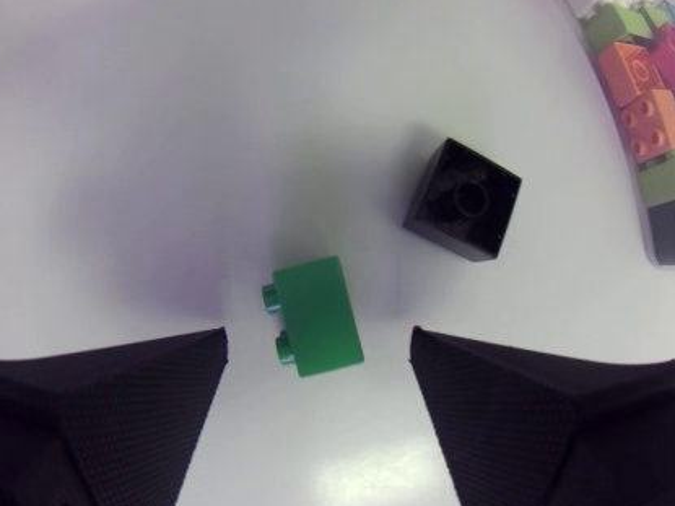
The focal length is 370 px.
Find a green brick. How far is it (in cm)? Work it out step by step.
Pixel: (317, 340)
Endpoints: (298, 265), (324, 371)
Span in pixels = √((324 − 298)² + (371 − 265)²) = 109 px
Actual span ≈ 3.1 cm
Depth = focal length × actual span ÷ span in pixels = 370 × 3.1 ÷ 109 = 10.5 cm
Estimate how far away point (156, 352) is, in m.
0.072
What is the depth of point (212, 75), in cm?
14.0
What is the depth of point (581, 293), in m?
0.137
